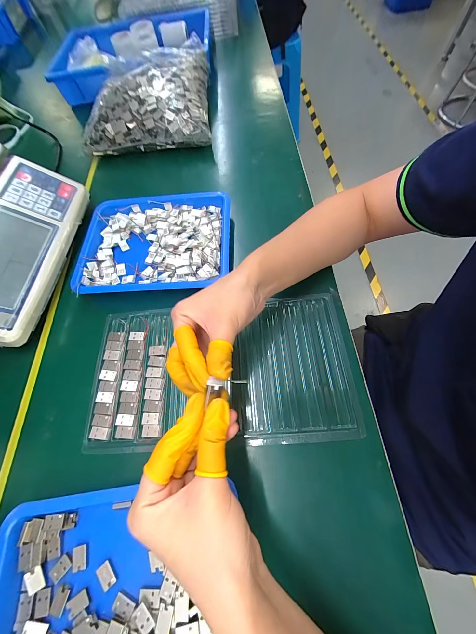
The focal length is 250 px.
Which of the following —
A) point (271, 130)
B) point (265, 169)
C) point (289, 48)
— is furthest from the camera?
point (289, 48)

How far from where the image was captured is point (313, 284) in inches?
12.83

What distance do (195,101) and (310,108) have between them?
1.927 metres

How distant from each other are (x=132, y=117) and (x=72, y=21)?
1172 mm

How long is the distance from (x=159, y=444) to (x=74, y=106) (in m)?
0.774

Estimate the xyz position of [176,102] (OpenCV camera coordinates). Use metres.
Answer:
(-0.105, -0.368, 0.421)

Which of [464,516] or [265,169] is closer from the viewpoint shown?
[464,516]

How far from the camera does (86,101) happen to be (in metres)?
0.576

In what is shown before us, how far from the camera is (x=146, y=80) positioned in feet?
1.393

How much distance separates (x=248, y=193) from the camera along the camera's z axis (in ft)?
1.304

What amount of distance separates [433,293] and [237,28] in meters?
1.108

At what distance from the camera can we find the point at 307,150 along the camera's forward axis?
1.592m

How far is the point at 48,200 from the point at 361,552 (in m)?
0.559

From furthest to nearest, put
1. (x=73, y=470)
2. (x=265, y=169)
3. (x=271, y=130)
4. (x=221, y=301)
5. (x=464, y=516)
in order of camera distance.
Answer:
(x=271, y=130)
(x=265, y=169)
(x=464, y=516)
(x=73, y=470)
(x=221, y=301)

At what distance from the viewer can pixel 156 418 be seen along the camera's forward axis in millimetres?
265

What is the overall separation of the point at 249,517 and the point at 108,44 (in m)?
0.996

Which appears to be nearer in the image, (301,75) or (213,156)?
(213,156)

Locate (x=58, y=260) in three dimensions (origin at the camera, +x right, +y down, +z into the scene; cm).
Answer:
(-25.5, -8.0, 34.9)

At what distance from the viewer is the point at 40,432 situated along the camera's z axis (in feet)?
0.904

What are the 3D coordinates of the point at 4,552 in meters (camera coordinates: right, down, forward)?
(-0.203, 0.205, 0.213)

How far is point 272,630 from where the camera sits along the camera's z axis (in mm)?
136

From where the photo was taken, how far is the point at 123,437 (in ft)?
0.851

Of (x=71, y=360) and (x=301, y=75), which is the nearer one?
(x=71, y=360)
